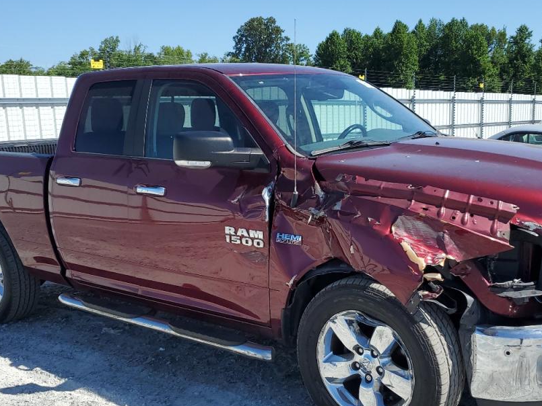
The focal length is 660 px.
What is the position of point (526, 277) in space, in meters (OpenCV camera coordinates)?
(1.22, 0.36, 3.13)

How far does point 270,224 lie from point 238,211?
0.23m

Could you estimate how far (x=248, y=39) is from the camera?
9291 mm

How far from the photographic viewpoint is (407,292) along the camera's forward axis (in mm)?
3101

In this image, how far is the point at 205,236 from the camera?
13.3 feet

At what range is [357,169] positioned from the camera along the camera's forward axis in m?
3.54

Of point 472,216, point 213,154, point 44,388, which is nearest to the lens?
point 472,216

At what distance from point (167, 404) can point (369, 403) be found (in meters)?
1.38

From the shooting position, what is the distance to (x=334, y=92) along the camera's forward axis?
470 centimetres

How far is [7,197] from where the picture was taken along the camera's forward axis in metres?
5.43

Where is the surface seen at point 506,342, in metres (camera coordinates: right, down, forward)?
(1.08, 0.64, 2.98)

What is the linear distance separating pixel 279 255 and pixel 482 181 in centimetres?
117

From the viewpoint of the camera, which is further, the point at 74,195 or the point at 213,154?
the point at 74,195

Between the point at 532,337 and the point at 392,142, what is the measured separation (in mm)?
1698

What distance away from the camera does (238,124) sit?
13.3 feet

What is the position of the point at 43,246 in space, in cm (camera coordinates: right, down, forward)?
(-177, 34, 524)

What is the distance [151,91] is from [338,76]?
1375 mm

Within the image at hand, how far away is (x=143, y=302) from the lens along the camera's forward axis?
468cm

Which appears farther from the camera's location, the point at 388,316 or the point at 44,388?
the point at 44,388

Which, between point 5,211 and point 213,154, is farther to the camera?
point 5,211

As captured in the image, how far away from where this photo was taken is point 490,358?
302 centimetres

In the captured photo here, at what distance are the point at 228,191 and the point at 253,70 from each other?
0.99 metres

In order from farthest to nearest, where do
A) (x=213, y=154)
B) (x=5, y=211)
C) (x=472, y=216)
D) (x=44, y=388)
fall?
(x=5, y=211) → (x=44, y=388) → (x=213, y=154) → (x=472, y=216)
